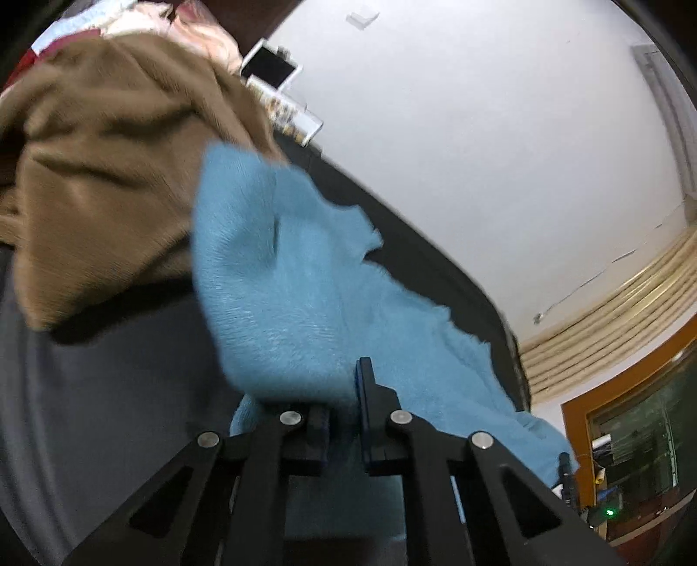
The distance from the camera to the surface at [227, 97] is 17.8 cm.
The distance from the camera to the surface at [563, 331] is 103.1 cm.
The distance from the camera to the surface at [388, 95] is 74.5 cm.
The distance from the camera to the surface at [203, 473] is 4.9 cm.
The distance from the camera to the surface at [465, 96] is 67.2 cm.
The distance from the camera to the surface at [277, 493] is 4.9 cm.
